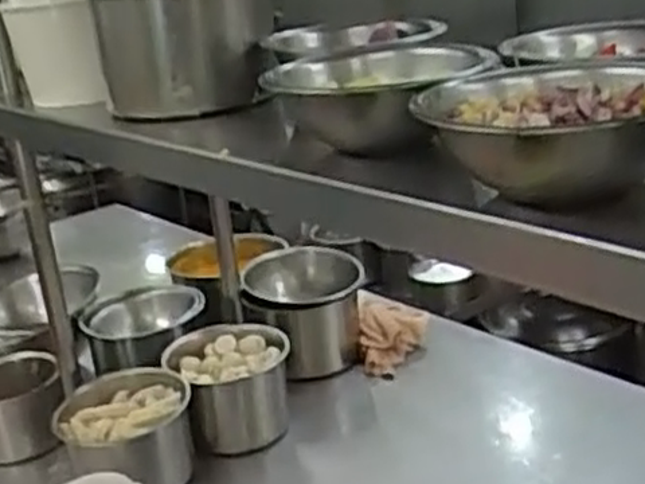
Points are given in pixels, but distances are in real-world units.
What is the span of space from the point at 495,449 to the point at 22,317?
0.700 m

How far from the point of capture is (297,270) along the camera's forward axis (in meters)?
1.390

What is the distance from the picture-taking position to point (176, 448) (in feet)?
3.469

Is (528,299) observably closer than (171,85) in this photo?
No

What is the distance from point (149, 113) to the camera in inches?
31.55

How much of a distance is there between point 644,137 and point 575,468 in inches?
28.17

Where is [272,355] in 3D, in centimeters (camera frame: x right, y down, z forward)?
(-6.2, 13.9, 114.0)

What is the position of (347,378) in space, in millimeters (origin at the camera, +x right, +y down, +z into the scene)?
(34, 184, 1255)

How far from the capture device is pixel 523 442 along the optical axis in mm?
1110

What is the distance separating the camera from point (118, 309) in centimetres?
131.5

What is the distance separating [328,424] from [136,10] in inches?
24.03

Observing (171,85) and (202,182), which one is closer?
(202,182)

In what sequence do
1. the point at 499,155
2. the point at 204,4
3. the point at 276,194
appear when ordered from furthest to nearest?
1. the point at 204,4
2. the point at 276,194
3. the point at 499,155

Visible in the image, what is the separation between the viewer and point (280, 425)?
3.815ft

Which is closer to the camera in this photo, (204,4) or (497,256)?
(497,256)

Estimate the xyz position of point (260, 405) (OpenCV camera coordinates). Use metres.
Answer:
(-0.075, 0.196, 1.116)

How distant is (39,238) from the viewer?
1035 mm

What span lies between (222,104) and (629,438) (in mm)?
656

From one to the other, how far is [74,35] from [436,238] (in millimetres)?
445

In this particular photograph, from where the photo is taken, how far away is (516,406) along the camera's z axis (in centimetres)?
118.1

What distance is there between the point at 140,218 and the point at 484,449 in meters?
1.125

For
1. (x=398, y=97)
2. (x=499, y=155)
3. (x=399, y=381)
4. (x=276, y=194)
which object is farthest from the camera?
(x=399, y=381)

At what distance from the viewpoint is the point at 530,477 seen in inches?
41.51
